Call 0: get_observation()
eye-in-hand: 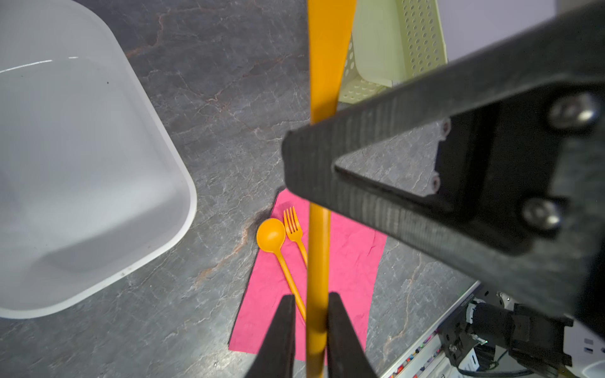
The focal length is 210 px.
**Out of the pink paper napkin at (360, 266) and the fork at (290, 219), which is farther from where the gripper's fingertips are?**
pink paper napkin

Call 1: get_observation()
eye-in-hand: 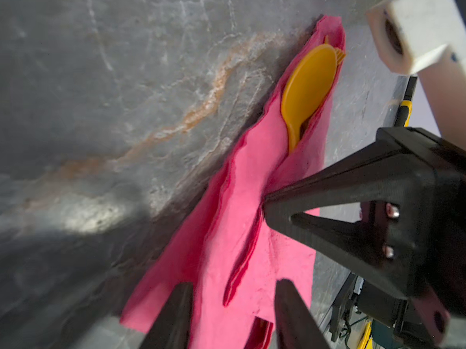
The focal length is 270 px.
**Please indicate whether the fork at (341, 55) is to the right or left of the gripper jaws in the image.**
right

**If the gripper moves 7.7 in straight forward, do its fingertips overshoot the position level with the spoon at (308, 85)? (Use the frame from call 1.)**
Yep

